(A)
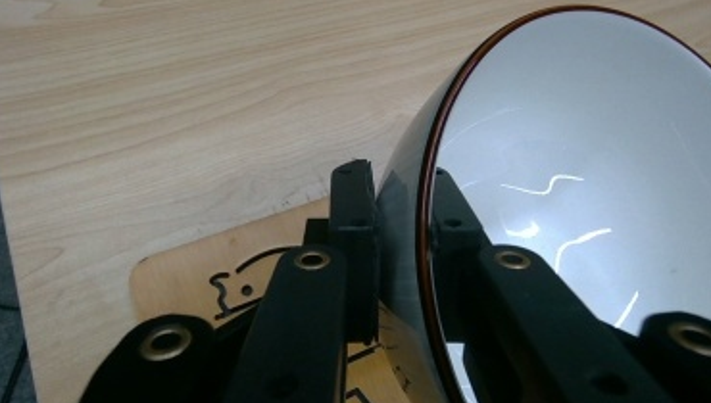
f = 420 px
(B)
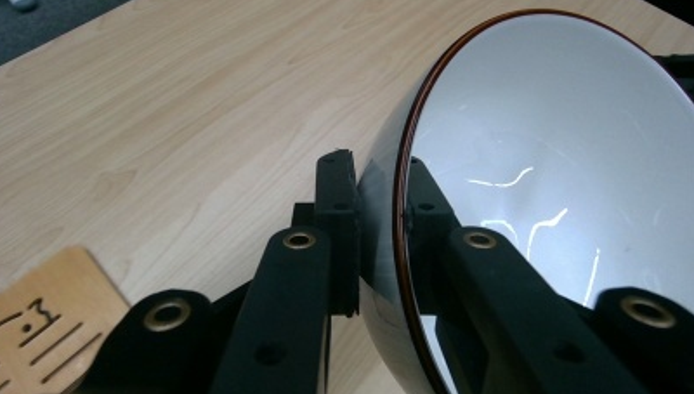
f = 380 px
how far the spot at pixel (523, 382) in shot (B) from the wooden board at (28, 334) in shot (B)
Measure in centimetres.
About 31.5 cm
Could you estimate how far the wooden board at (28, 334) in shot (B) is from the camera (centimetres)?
About 24.7 cm
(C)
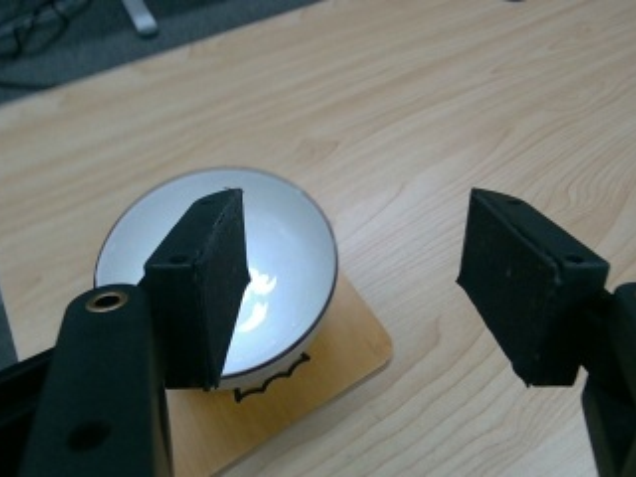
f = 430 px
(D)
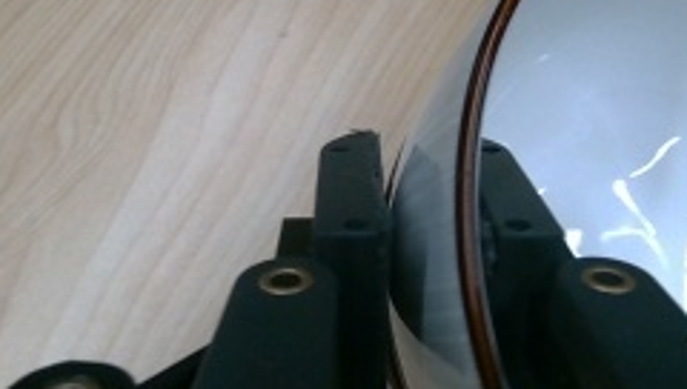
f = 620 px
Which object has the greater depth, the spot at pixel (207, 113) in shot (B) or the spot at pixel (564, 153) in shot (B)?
The spot at pixel (207, 113) in shot (B)
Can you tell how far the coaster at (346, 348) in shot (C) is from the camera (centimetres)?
About 25.0 cm
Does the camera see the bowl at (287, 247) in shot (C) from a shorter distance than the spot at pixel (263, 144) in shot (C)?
Yes
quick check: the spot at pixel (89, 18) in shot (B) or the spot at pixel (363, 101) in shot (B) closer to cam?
The spot at pixel (363, 101) in shot (B)
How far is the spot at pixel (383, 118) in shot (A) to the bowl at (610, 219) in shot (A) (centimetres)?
About 15.0 cm
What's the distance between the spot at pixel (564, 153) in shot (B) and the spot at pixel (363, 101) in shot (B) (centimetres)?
About 21.1 cm
